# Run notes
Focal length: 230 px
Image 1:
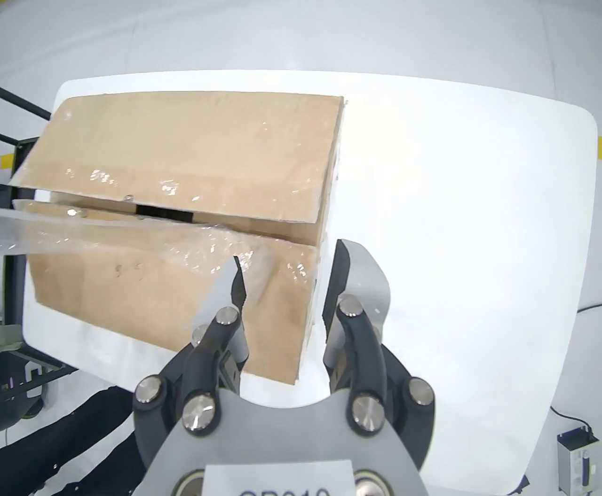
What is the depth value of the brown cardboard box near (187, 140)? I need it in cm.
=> 18.2 centimetres.
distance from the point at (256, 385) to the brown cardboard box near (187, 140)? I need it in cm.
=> 35.6 centimetres.
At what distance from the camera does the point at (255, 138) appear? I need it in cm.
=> 18.1 centimetres.
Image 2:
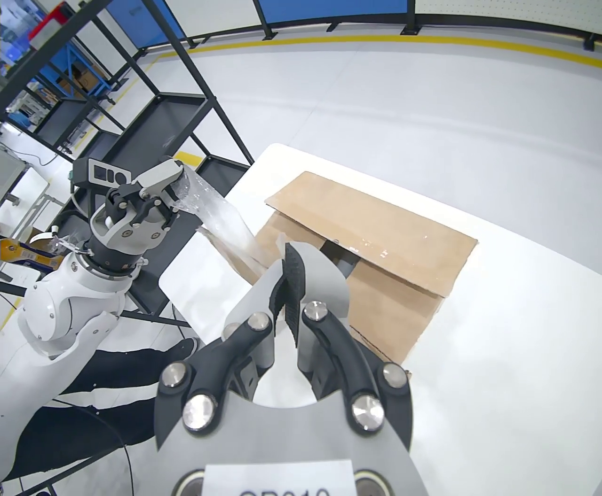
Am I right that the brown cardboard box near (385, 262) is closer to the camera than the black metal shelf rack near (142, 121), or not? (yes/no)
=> Yes.
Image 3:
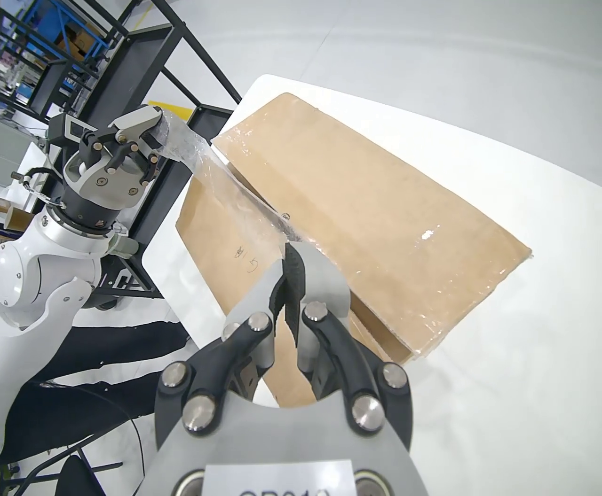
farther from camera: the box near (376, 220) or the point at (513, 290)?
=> The point at (513, 290).
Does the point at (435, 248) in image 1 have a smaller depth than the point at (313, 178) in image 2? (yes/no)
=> Yes.
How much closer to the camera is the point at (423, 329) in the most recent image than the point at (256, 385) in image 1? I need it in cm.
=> 20.6 centimetres.
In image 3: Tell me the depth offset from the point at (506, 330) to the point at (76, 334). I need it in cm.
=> 40.3 centimetres.
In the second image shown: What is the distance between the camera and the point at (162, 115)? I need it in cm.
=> 80.8 centimetres.
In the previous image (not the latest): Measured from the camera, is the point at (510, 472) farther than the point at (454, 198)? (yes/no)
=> No.
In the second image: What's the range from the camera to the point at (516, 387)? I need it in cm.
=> 34.0 centimetres.
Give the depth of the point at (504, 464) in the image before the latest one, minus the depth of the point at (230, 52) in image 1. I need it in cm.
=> -72.9 centimetres.
